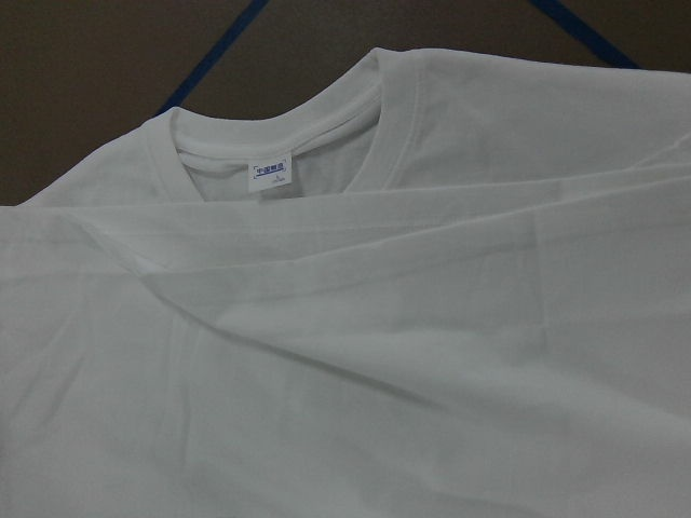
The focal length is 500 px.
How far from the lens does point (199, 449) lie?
325 millimetres

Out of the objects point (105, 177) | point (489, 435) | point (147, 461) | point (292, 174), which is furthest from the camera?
point (105, 177)

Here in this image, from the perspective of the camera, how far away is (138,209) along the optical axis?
0.349 meters

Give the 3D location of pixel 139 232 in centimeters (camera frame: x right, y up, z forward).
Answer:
(-14.4, 1.7, 34.8)

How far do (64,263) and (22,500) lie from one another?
0.178m

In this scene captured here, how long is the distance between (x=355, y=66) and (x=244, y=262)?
0.460 ft

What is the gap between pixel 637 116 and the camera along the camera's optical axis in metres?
0.261

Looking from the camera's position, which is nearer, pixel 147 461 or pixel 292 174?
pixel 292 174

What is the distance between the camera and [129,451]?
0.342m

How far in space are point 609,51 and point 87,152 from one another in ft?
1.151

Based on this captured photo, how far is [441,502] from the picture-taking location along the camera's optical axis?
0.277 m

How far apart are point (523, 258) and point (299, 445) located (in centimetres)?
17.2

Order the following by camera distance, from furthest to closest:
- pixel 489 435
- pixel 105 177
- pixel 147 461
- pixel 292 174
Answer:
pixel 105 177
pixel 147 461
pixel 292 174
pixel 489 435

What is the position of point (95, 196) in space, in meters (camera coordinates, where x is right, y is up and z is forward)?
(-0.182, 0.044, 0.362)

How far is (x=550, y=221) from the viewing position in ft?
0.885

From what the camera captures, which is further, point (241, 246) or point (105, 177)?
point (105, 177)

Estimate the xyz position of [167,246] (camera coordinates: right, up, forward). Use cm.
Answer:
(-12.2, 0.7, 34.0)

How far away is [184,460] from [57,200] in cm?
21.2

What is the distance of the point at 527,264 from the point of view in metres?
0.272

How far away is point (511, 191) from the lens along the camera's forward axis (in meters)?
0.275

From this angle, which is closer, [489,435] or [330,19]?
[489,435]

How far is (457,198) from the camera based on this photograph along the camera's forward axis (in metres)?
0.281

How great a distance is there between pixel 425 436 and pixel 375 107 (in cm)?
19.5
